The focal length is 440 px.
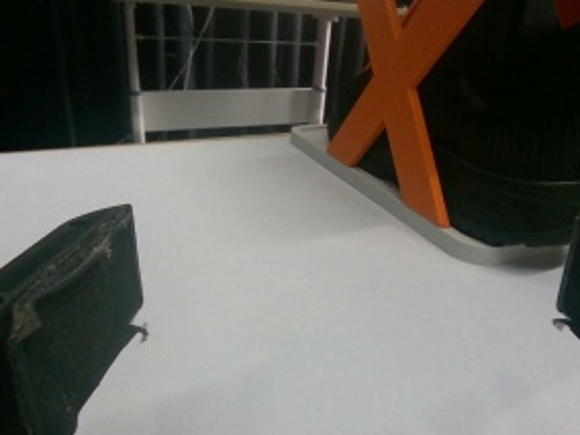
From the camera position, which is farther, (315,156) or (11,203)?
(315,156)

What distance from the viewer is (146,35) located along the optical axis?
1.890 meters

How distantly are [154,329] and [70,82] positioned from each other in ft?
4.988

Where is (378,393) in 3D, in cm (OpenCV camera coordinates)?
(3.4, 6.7, 16.8)

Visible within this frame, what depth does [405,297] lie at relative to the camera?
224 mm

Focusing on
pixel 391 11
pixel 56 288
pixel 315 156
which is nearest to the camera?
pixel 56 288

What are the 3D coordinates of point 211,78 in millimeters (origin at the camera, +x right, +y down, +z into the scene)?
(-367, -652, 2086)

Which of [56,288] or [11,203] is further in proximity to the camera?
[11,203]

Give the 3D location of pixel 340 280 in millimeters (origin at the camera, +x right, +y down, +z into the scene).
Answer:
(27, 33, 234)

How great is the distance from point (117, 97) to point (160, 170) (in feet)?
4.794

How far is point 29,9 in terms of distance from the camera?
54.79 inches

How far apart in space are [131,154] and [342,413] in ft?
0.982

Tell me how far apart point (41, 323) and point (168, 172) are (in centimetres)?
29.8

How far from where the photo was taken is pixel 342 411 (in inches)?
6.29

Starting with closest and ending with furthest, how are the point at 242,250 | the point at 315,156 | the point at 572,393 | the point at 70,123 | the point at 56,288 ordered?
the point at 56,288 → the point at 572,393 → the point at 242,250 → the point at 315,156 → the point at 70,123

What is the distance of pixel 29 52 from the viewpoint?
146.2 cm

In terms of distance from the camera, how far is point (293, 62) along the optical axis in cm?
223.6

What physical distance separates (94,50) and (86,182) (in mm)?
1426

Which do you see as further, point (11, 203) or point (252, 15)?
point (252, 15)

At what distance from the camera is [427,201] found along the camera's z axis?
0.908 ft

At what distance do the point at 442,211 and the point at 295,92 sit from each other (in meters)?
1.706

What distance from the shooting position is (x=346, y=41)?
2386 millimetres

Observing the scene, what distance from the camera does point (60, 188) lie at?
0.313 meters
